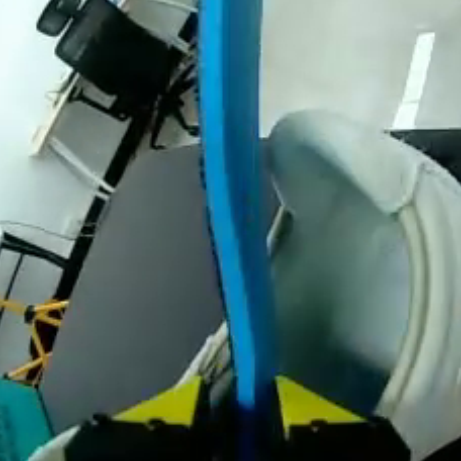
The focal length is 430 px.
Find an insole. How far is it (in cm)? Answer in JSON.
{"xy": [237, 138], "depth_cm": 9.2}
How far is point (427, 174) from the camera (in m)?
0.115
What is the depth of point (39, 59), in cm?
266.0
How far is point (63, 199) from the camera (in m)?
2.914
